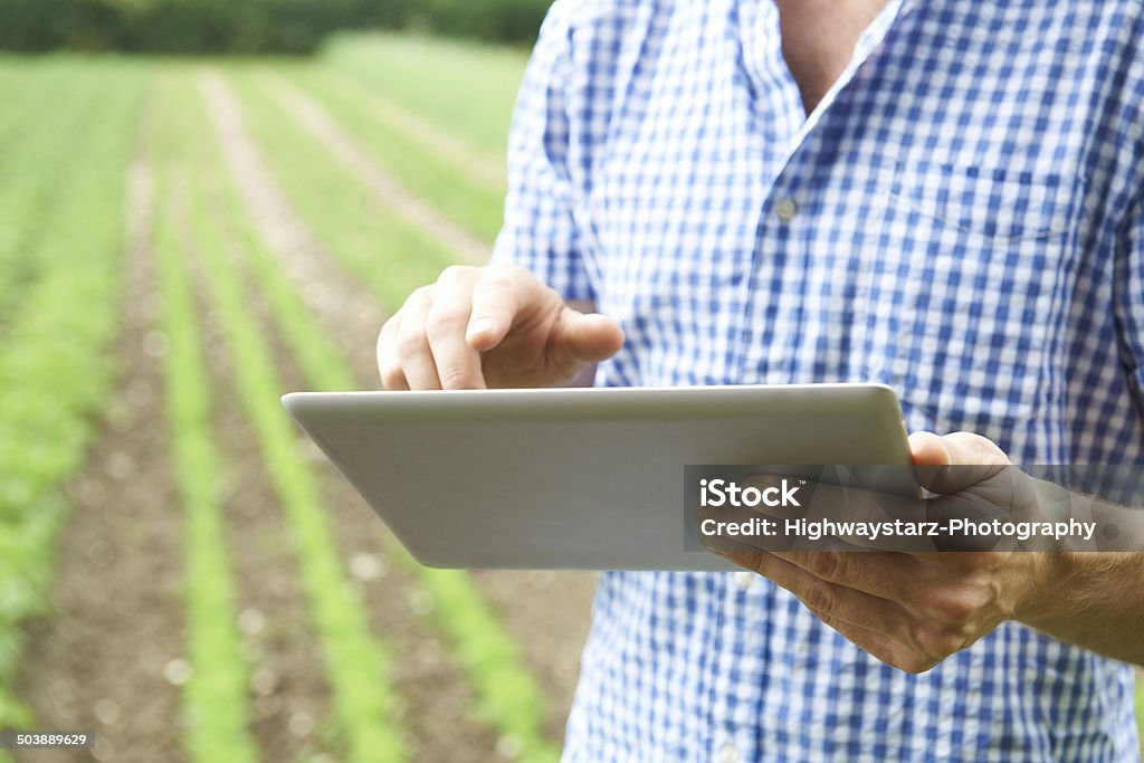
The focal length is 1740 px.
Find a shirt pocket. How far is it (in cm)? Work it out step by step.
Location: (966, 289)
Endpoints: (949, 429), (985, 169)
Size in pixels = √((985 − 949)² + (429 − 169)²) = 262 px
True size ≈ 12.7 cm
Depth = focal length × true size ÷ size in pixels = 1740 × 12.7 ÷ 262 = 84.3 cm
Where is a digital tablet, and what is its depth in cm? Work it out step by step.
Location: (580, 463)
Endpoints: (346, 476), (905, 439)
Size in pixels = √((905 − 346)² + (476 − 439)²) = 560 px
True size ≈ 22.4 cm
Depth = focal length × true size ÷ size in pixels = 1740 × 22.4 ÷ 560 = 69.6 cm
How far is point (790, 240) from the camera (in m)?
0.870
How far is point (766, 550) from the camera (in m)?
0.718
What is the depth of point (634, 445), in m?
0.679
